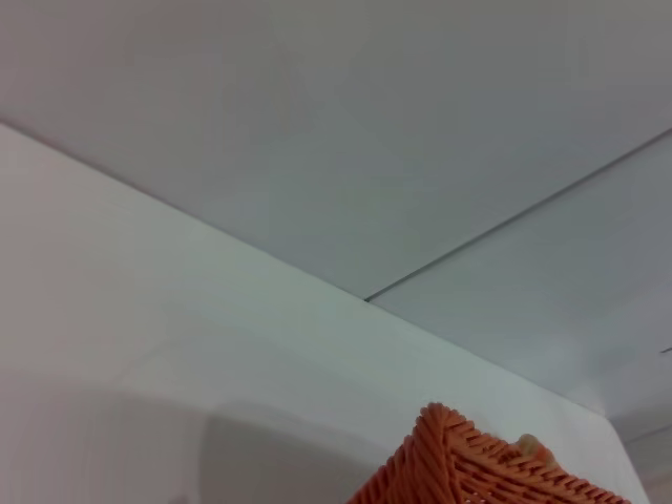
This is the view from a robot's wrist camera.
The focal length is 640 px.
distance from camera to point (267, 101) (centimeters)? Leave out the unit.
28.8
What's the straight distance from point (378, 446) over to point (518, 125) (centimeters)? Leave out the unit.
19.5
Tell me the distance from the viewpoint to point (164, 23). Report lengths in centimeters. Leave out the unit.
24.6
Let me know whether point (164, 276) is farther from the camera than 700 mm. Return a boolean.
False
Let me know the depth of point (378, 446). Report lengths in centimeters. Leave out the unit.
36.9
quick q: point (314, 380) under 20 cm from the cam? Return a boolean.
False
